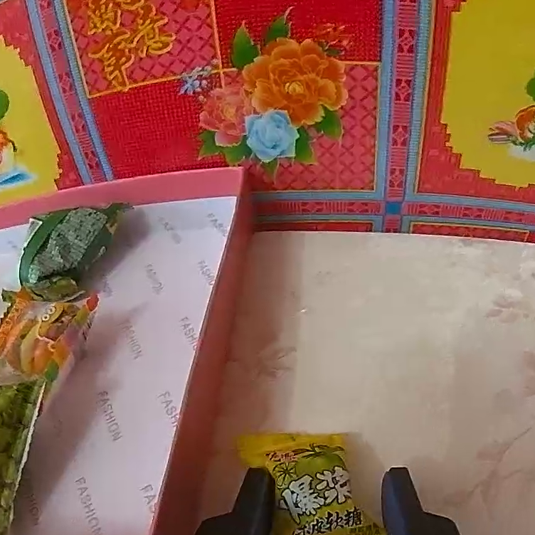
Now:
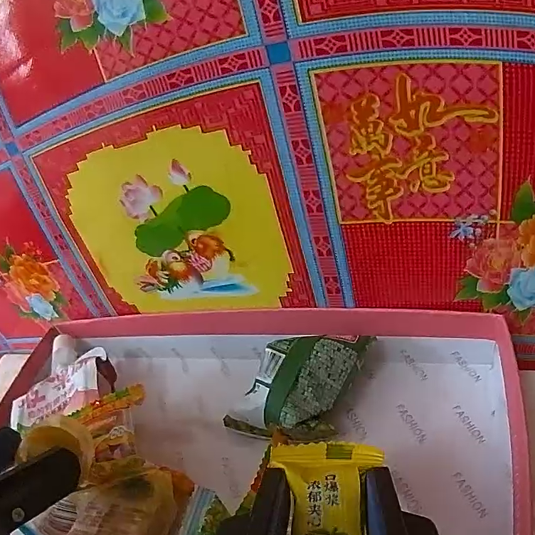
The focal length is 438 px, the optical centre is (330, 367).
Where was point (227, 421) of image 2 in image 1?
[3, 295]
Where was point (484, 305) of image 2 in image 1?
[228, 160]
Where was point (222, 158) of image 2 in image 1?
[1, 59]
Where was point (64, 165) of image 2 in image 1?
out of view
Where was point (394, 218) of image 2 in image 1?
[130, 84]
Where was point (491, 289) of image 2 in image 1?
[230, 142]
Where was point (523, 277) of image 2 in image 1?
[260, 125]
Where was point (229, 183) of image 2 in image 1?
[6, 80]
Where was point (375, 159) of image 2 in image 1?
[109, 34]
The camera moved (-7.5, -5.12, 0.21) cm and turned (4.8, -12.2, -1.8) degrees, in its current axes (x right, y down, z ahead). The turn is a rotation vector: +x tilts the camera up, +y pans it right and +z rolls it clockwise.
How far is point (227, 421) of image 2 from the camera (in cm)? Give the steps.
Match in image 1: (3, 295)
Lens distortion: too large to triangulate
Estimated depth ≈ 20.7 cm
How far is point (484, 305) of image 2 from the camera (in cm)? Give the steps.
Match in image 1: (228, 160)
Lens distortion: too large to triangulate
Estimated depth ≈ 19.3 cm
